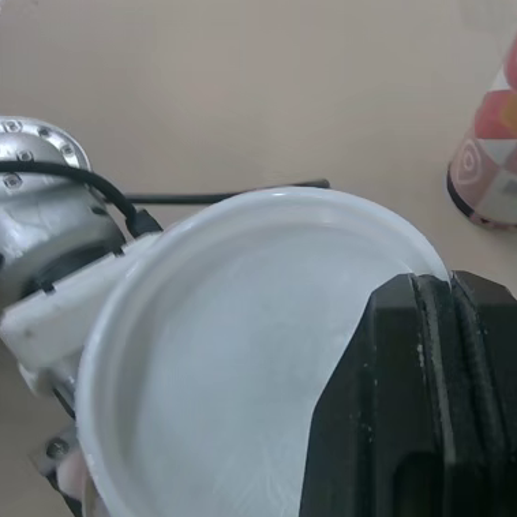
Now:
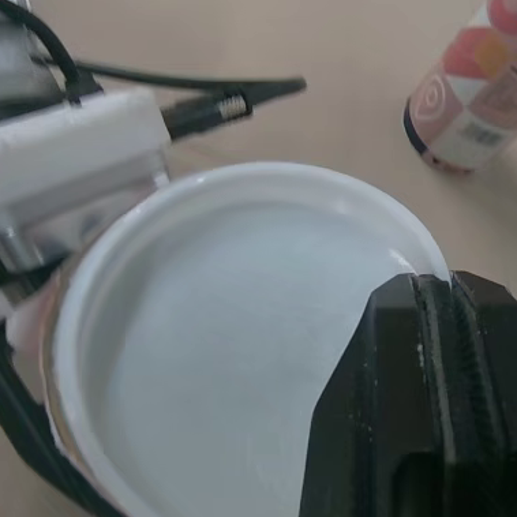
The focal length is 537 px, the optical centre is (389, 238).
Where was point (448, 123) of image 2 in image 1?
[488, 184]
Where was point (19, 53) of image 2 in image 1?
[83, 208]
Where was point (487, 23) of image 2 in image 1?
[507, 86]
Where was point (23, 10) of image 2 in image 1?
[84, 171]
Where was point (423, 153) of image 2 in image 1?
[470, 215]
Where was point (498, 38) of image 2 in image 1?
out of view
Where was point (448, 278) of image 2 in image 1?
on the gripper
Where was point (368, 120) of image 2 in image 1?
[412, 192]
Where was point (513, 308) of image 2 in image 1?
on the gripper
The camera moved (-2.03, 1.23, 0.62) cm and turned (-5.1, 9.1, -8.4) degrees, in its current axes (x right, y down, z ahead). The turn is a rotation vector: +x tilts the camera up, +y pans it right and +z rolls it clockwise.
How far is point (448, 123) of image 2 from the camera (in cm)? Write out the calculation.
In image 1: (488, 184)
Lens distortion: small
Corrected for the turn = (488, 184) rotated by (5.1, -9.1, 8.4) degrees = (413, 145)
Disparity in x = 413 - 448 = -35 px
Pixels from centre = 413 - 389 = 24 px
Depth = (focal length × move right - pixels from centre × move ahead) / disparity = (537 × (-2.03) - 24 × 0.62) / (-35) = (-1090.11 - 14.88) / (-35) = -1104.99 / (-35) = 31.6 cm
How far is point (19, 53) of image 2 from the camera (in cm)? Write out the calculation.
In image 1: (83, 208)
Lens distortion: too large to triangulate
Estimated depth ≈ 18.0 cm
